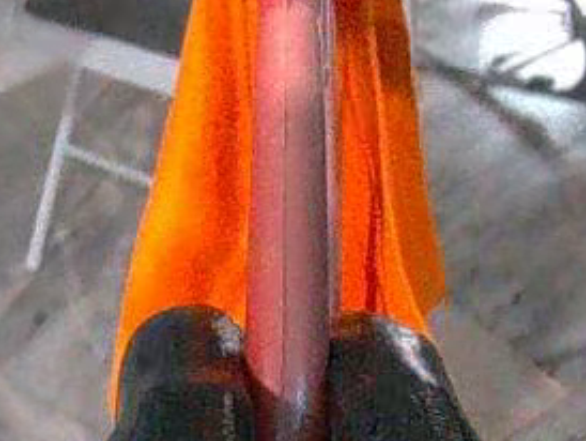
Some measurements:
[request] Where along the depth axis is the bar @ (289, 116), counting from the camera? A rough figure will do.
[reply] 0.09 meters
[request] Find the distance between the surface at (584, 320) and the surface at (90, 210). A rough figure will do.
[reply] 0.75 meters
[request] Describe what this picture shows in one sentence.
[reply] Two dark gripper fingers sit on either side of a long, smooth pinkish-red object, with orange fabric hanging behind it above a blurry grey floor.
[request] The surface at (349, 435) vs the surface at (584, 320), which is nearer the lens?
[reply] the surface at (349, 435)
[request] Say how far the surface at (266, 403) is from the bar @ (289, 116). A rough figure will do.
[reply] 0.03 meters
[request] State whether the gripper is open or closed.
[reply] Closed around an object
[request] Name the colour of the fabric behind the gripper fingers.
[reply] Bright orange
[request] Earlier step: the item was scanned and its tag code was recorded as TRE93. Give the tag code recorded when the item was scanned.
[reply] TRE93
